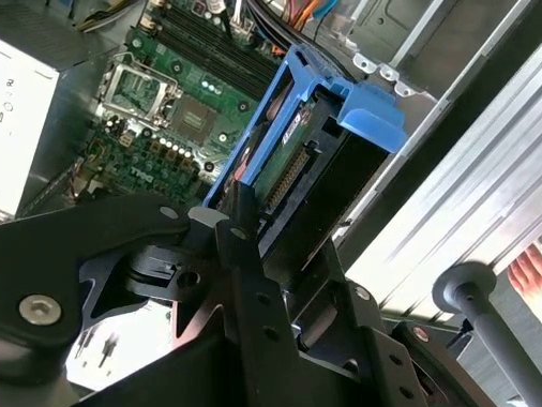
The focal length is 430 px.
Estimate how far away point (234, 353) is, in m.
0.08
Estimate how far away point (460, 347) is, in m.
0.57
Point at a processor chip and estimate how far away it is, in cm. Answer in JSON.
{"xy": [193, 122], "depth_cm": 44.2}
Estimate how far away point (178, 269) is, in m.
0.11
